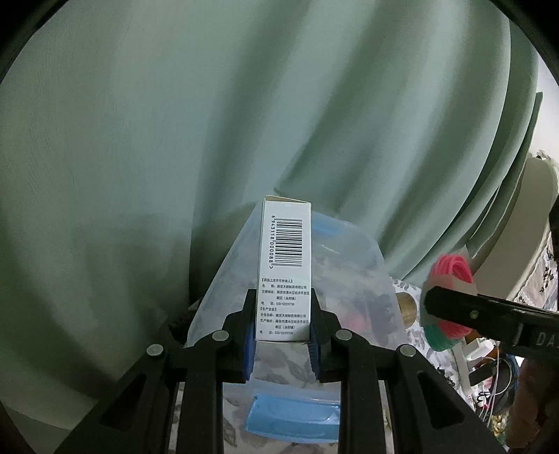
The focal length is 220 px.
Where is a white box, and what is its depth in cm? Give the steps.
Pixel: (284, 270)
Opposite edges: (258, 267), (310, 270)
Size in pixels = √((310 - 258)² + (270 - 267)²) = 52 px
Physical size ≈ 2.3 cm
Depth = focal length × physical size / size in pixels = 220 × 2.3 / 52 = 9.7 cm
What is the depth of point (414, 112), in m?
0.28
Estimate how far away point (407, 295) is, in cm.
37.1
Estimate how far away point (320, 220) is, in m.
0.36
